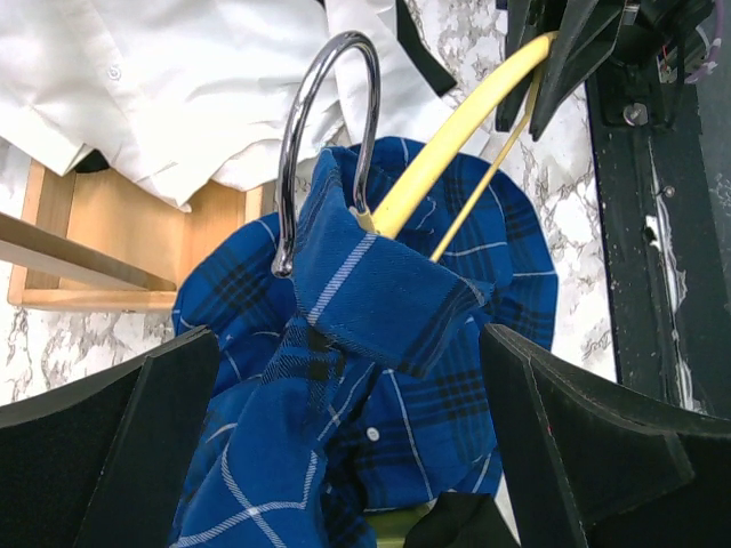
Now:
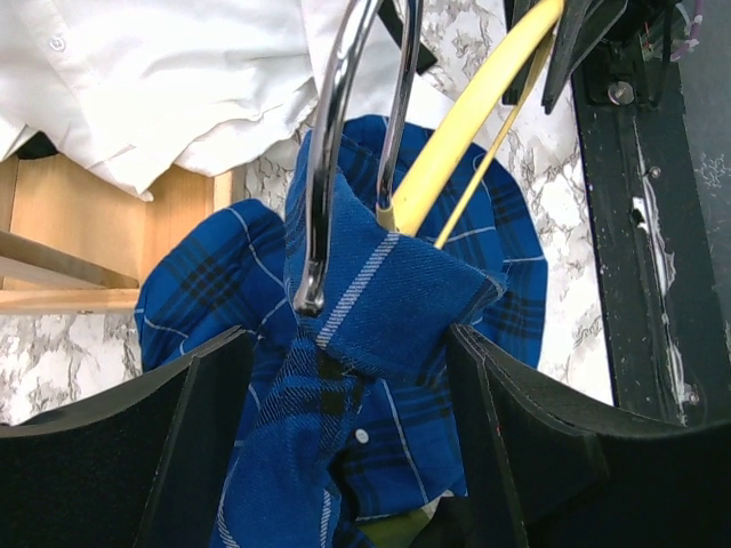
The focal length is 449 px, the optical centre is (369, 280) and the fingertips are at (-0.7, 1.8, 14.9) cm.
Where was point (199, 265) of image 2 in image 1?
[230, 272]
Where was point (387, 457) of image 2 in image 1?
[396, 455]
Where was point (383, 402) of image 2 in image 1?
[393, 402]
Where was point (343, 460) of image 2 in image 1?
[354, 456]
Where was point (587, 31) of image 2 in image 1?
[575, 69]
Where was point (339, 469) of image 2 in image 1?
[350, 464]
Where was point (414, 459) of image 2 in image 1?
[421, 458]
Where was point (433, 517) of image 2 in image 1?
[432, 509]
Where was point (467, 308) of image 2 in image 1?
[444, 305]
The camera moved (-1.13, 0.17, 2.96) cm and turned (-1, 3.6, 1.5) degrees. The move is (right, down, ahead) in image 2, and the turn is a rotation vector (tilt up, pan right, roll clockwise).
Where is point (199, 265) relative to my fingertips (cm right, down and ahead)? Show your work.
Same point in image 1: (230, 272)
Lens distortion: small
With the camera's turn undone = (230, 272) rotated by (1, -3.6, -1.5) degrees = (198, 268)
Parallax in y = 268 - 265 = 3 px, too small to triangulate
Estimated depth ≈ 37.8 cm
Right of the camera = (x - centre x) × depth / focal length = (199 - 369) × 37.8 / 449 = -14.3 cm
Down from the camera = (y - centre y) × depth / focal length = (265 - 280) × 37.8 / 449 = -1.3 cm
From the fingertips = (right, down, depth) - fingertips = (-14.3, -1.3, 37.8) - (-0.7, 1.8, 14.9) = (-13.6, -3.1, 22.9) cm
Is that point where the fingertips would close? no
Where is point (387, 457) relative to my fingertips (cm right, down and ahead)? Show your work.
Same point in image 1: (396, 455)
Lens distortion: small
With the camera's turn undone = (396, 455) rotated by (1, -3.6, -1.5) degrees = (372, 445)
Parallax in x = 372 - 387 = -15 px
Pixels from centre = 372 - 369 = 3 px
Depth = (focal length × move right - pixels from centre × move ahead) / parallax = (449 × (-1.13) - 3 × 2.96) / (-15) = (-507.37 - 8.88) / (-15) = -516.25 / (-15) = 34.4 cm
Right of the camera = (x - centre x) × depth / focal length = (387 - 369) × 34.4 / 449 = 1.4 cm
Down from the camera = (y - centre y) × depth / focal length = (457 - 280) × 34.4 / 449 = 13.6 cm
From the fingertips = (right, down, depth) - fingertips = (1.4, 13.6, 34.4) - (-0.7, 1.8, 14.9) = (2.1, 11.8, 19.5) cm
Is that point where the fingertips would close? no
